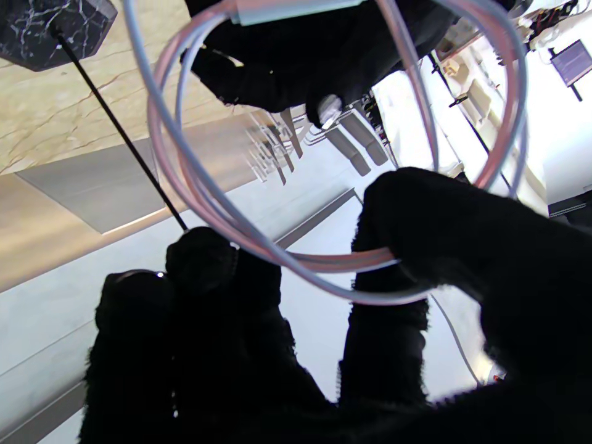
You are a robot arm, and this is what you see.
Determine whether pixel (x=77, y=329) or pixel (x=272, y=160) is closer to the camera.
Pixel (x=77, y=329).
Where along the depth axis is pixel (x=571, y=98), counting from the camera in cm?
291.4 centimetres.
I want to know how far pixel (x=272, y=160) is from pixel (x=571, y=98). Give it in cm.
325.5 centimetres.
From this vantage point, how far off is pixel (x=65, y=419) in cm?
39.0 centimetres.
What distance separates pixel (x=370, y=158) from the camera in cm?
124.4 centimetres.
Find the depth of pixel (x=124, y=80). Give it in cm.
37.0 centimetres.
How far is pixel (x=77, y=329) located from pixel (x=65, y=419) in cm?
10.4 centimetres.
Give me the depth of pixel (x=22, y=288). Give it in cm.
40.3 centimetres.
